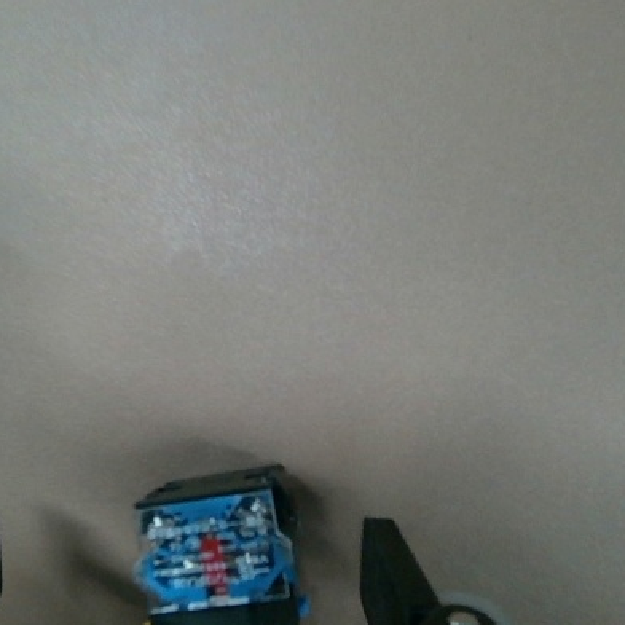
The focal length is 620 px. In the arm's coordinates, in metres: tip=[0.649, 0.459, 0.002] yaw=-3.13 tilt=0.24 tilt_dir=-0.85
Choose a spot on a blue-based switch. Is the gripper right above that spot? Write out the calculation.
Blue-based switch: pixel (209, 566)
Where the gripper would land: (186, 531)
Error right in the picture ≈ 0.011 m
Error up in the picture ≈ 0.001 m
Picture right, in the arm's axes = (cos(yaw), sin(yaw)) = (cos(-3.13), sin(-3.13)) = (-1.000, -0.012)
Picture up, in the arm's axes = (-sin(yaw), cos(yaw)) = (0.012, -1.000)
Move = error right · picture right + error up · picture up = 0.011 · (-1.000, -0.012) + 0.001 · (0.012, -1.000) = (-0.011, -0.001) m
New position = tip + move = (0.649, 0.459) + (-0.011, -0.001) = (0.638, 0.458) m
Length of the move = √((-0.011)² + (-0.001)²) = 0.011 m
Lined up (within 0.02 m)? 0.011 < 0.02, so yes
